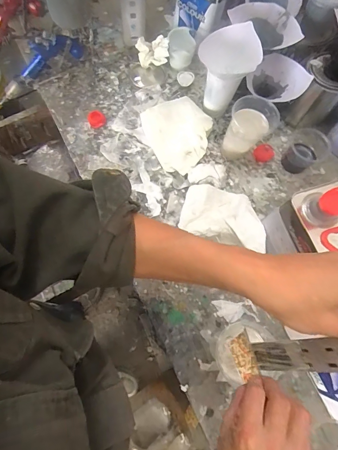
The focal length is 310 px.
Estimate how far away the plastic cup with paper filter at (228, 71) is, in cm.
66.4
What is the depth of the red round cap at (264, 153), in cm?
68.6
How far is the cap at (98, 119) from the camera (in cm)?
74.4
